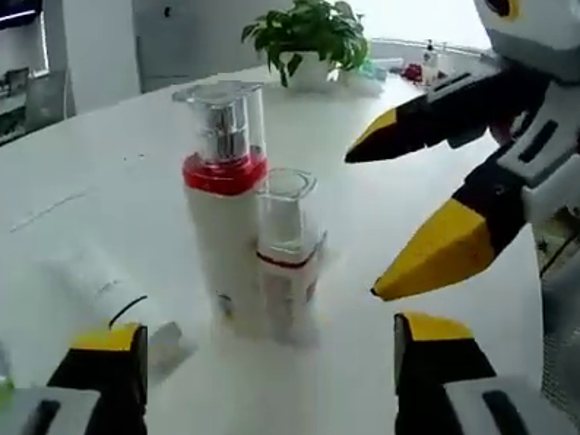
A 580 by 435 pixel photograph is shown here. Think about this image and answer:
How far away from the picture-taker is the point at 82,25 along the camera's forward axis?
1.776 meters

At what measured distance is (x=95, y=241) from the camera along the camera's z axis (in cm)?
29.1

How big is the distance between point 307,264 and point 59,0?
297.3 centimetres

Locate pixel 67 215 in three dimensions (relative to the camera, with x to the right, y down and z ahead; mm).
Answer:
(-290, 6, 329)

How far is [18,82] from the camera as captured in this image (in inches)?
84.35

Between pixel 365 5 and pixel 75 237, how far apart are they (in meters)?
2.401

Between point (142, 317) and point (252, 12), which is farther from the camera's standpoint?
point (252, 12)

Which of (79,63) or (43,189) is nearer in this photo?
(43,189)

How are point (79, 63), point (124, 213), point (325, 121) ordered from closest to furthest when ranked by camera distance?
point (124, 213), point (325, 121), point (79, 63)

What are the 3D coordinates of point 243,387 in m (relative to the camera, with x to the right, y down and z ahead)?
(-0.028, 0.112, 0.177)

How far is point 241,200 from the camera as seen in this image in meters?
0.148

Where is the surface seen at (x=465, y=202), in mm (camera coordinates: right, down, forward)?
(65, -4, 101)

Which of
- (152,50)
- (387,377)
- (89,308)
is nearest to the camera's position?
(387,377)

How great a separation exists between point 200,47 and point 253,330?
3.097 metres

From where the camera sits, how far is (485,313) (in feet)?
0.696

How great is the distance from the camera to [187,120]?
2.137 ft

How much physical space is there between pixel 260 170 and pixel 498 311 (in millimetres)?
229

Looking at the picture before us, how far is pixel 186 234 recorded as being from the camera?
0.309 m

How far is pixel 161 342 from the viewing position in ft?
0.597

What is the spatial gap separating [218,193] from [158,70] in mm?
3624

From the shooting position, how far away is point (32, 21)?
2865mm

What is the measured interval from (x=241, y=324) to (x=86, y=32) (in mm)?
2846

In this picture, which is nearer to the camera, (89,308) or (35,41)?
(89,308)
